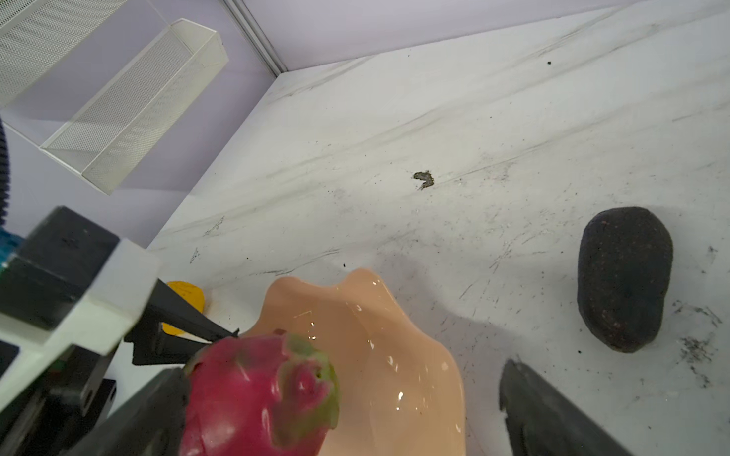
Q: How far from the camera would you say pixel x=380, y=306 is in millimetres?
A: about 282 millimeters
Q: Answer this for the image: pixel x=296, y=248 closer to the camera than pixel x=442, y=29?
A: yes
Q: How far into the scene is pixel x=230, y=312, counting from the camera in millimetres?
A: about 436 millimeters
